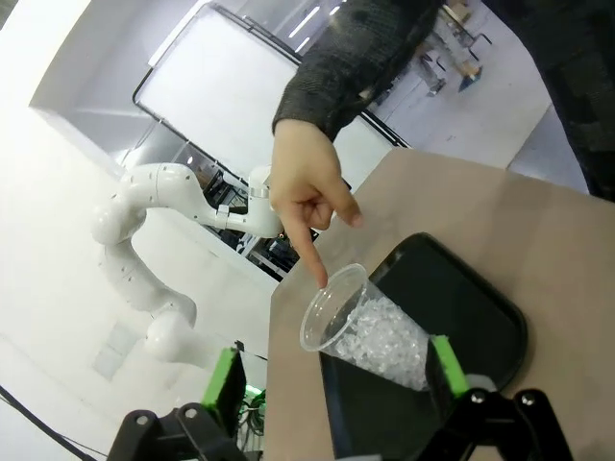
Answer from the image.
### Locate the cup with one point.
(363, 327)

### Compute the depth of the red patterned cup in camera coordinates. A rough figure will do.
not in this picture

